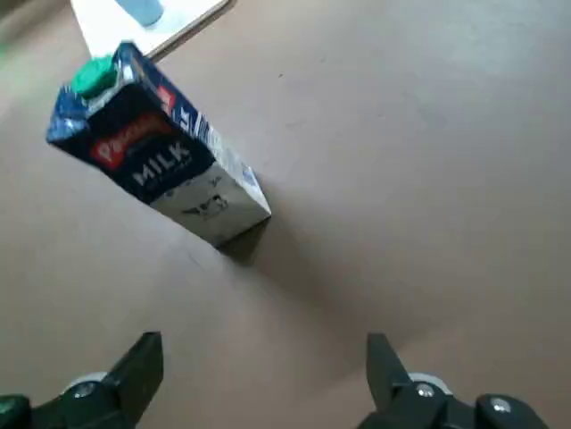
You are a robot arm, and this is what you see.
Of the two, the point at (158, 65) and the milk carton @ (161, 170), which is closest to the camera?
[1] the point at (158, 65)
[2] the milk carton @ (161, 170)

[2]

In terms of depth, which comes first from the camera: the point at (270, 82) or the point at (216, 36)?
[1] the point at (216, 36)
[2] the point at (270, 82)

[2]

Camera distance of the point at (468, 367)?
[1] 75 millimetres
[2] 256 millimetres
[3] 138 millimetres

[2]

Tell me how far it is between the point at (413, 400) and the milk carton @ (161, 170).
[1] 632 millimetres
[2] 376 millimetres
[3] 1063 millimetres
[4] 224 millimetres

[4]

